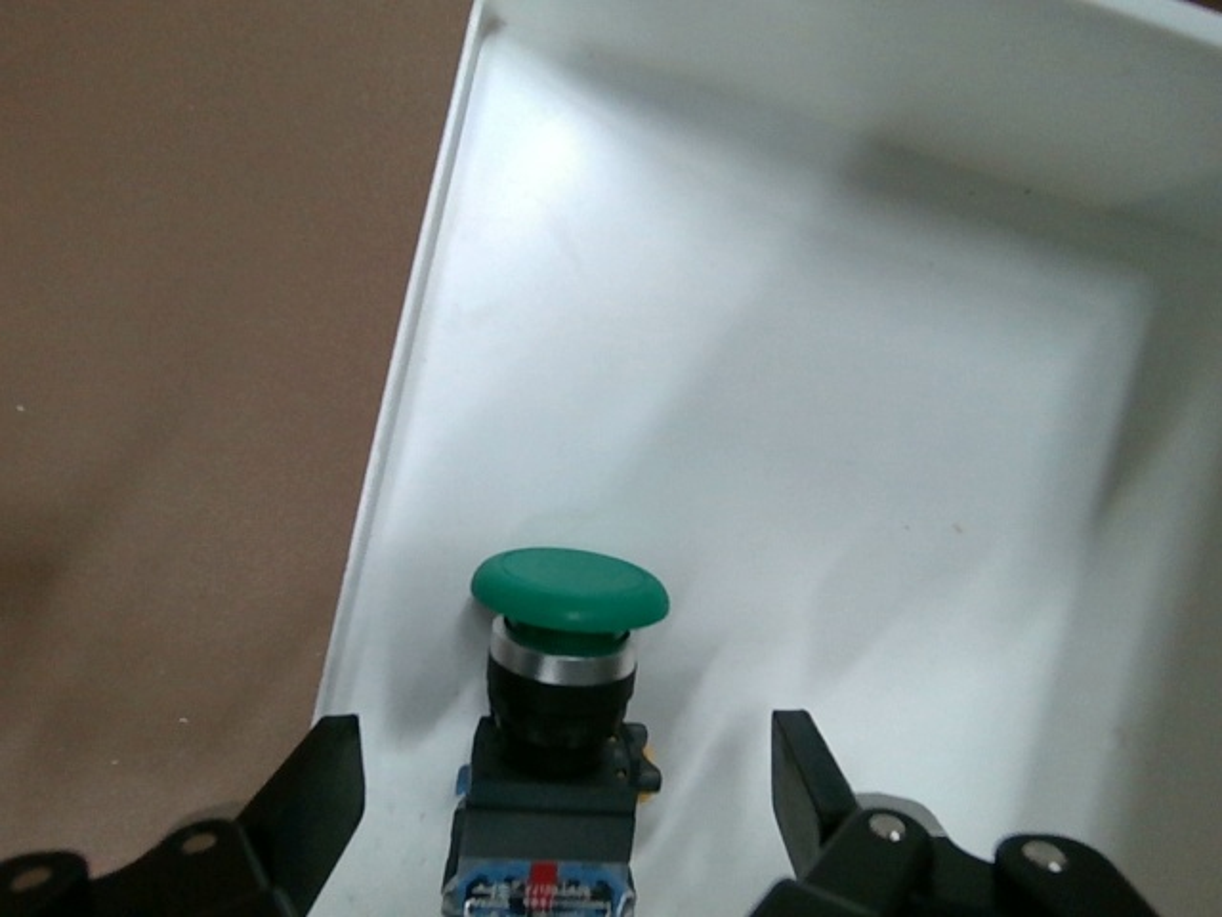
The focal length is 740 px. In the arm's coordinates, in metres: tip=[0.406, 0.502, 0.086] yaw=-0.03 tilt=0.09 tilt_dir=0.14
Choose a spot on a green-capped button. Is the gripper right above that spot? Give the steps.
Green-capped button: at (568, 661)
Spot straight below the gripper: (563, 682)
Error right in the image ≈ 0.001 m
Error up in the image ≈ 0.005 m
Image right, in the arm's axes = (cos(yaw), sin(yaw)) = (cos(-0.03), sin(-0.03)) = (1.000, -0.030)
Image up, in the arm's axes = (-sin(yaw), cos(yaw)) = (0.030, 1.000)
Move = error right × image right + error up × image up = 0.001 × (1.000, -0.030) + 0.005 × (0.030, 1.000) = (0.001, 0.005) m
Target = tip + move = (0.406, 0.502) + (0.001, 0.005) = (0.407, 0.507) m
Length of the move = √(0.001² + 0.005²) = 0.005 m
Lined up (within 0.02 m)? 0.005 < 0.02, so yes
